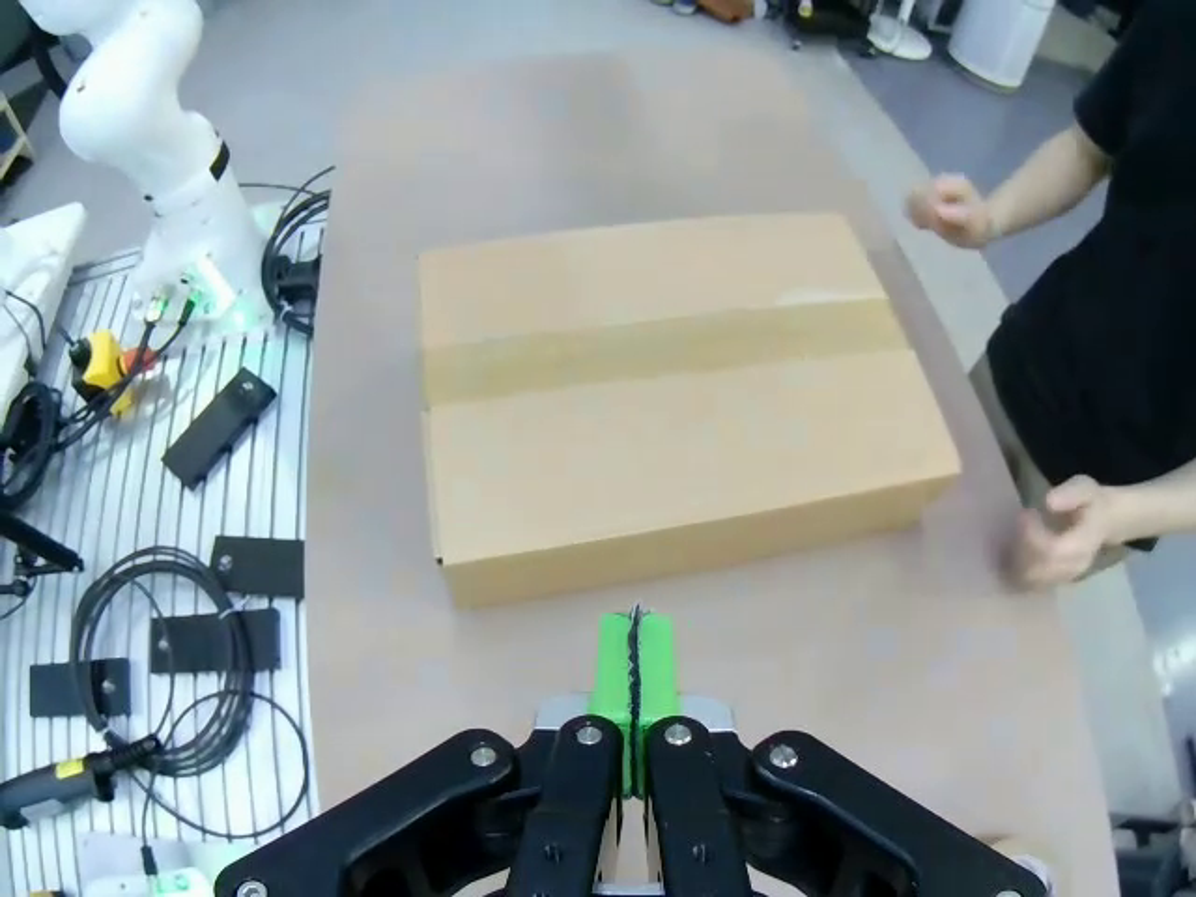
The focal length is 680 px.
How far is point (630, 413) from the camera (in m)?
0.423
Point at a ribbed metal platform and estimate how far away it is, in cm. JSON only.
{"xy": [109, 499], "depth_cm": 65.0}
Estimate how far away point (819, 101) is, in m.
2.197
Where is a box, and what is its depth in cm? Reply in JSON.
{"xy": [675, 397], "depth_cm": 43.0}
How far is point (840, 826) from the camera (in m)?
0.085
